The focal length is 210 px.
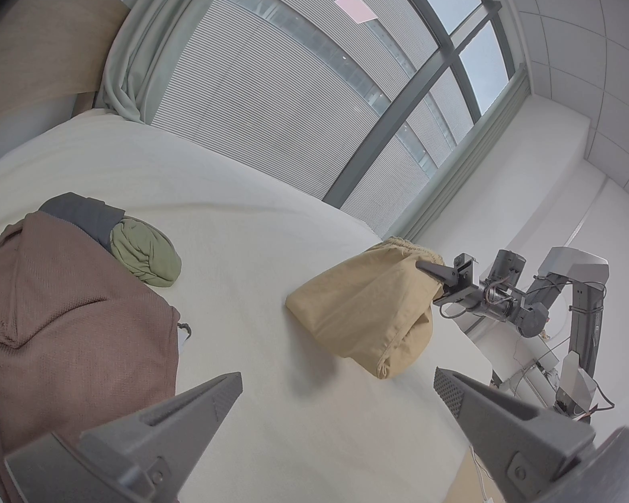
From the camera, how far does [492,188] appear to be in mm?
1599

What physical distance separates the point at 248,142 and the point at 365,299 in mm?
1219

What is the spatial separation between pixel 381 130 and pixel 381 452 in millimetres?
1694

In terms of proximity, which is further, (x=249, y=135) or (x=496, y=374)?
(x=496, y=374)

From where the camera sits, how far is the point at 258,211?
0.67 m

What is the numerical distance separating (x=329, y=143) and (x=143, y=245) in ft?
4.53

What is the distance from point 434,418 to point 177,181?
2.877 ft

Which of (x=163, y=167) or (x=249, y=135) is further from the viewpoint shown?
(x=249, y=135)

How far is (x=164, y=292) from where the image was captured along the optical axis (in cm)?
26.7

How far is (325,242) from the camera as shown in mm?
804

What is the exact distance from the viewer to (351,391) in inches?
11.92

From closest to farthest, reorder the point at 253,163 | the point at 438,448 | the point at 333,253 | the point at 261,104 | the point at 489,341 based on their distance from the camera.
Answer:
1. the point at 438,448
2. the point at 333,253
3. the point at 261,104
4. the point at 253,163
5. the point at 489,341

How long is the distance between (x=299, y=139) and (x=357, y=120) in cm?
44.4

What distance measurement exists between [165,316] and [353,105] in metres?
1.55

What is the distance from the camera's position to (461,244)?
1.76 meters

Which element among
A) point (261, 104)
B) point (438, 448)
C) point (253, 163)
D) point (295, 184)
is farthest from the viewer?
point (295, 184)

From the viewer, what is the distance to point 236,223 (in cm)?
53.0

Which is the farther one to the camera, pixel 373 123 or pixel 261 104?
pixel 373 123

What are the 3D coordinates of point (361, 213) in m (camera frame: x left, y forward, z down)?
(-0.399, 1.766, -0.332)

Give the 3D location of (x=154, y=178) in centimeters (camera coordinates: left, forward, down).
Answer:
(42.0, 46.0, -19.8)

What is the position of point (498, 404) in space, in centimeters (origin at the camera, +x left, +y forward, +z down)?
(-6.0, 4.1, 5.0)

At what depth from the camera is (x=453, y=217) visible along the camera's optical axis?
6.087ft

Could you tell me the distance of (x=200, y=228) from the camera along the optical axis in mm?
429
